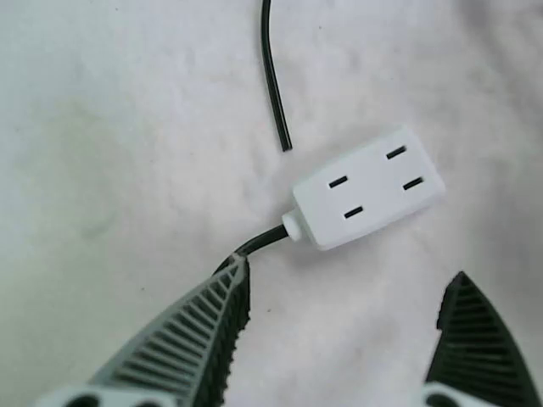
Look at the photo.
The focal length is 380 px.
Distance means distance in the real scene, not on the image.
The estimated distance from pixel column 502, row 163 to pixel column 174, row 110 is 5 in.
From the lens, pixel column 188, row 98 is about 6 in away.
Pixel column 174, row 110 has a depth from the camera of 6 in.
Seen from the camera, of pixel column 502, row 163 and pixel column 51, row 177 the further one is pixel column 51, row 177.
